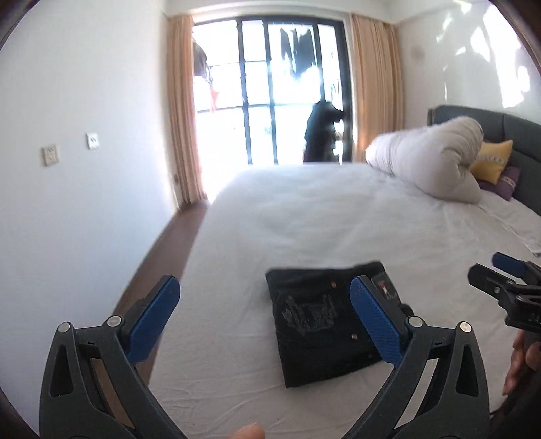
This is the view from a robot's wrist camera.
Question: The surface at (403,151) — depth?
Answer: Maybe 36.1 inches.

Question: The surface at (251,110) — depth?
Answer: Maybe 85.2 inches.

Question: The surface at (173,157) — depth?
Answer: Maybe 77.4 inches.

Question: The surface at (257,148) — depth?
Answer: Maybe 94.8 inches.

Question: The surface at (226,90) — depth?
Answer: Maybe 81.2 inches.

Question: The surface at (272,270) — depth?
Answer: Maybe 15.8 inches.

